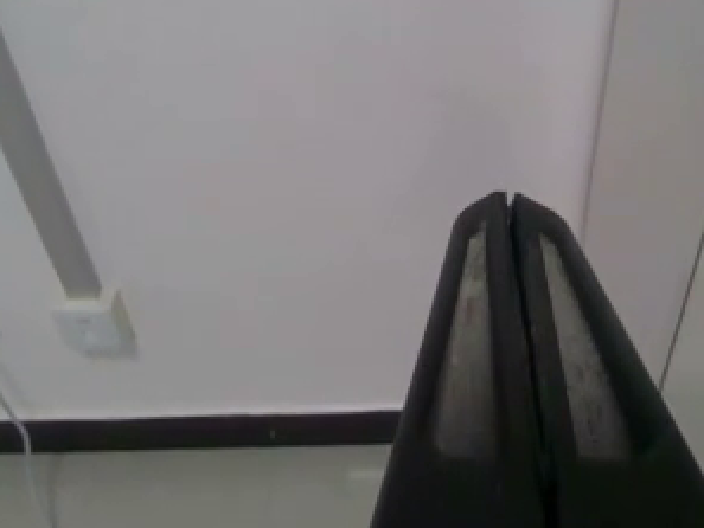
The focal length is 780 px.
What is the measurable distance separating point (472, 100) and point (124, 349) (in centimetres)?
50.2

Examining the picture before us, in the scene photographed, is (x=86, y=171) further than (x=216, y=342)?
No

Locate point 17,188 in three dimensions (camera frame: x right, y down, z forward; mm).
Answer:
(-305, -70, 756)

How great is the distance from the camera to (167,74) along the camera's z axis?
693mm

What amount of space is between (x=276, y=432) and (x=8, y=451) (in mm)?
349

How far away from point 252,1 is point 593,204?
0.358 meters

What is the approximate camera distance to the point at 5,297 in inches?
34.80

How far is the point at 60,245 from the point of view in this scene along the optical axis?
81.0cm

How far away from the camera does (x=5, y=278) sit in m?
0.867

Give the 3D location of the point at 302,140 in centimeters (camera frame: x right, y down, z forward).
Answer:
(-4.5, -11.5, 73.3)

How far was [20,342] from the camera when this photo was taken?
0.933 m

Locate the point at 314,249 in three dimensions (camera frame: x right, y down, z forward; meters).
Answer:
(-0.038, -0.015, 0.820)

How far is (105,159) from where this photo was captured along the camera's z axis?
0.756m

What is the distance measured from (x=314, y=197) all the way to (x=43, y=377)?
0.432 metres

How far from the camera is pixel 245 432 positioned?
3.345ft

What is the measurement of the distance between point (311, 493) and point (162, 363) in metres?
0.246

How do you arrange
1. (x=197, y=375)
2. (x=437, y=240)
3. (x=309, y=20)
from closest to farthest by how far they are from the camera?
(x=309, y=20), (x=437, y=240), (x=197, y=375)

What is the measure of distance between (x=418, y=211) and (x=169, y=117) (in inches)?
9.85

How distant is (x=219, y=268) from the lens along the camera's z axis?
2.767 feet

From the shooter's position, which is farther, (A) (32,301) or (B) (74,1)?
(A) (32,301)

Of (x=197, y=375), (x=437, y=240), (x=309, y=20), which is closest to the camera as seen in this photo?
(x=309, y=20)

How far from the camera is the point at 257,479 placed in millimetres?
1010
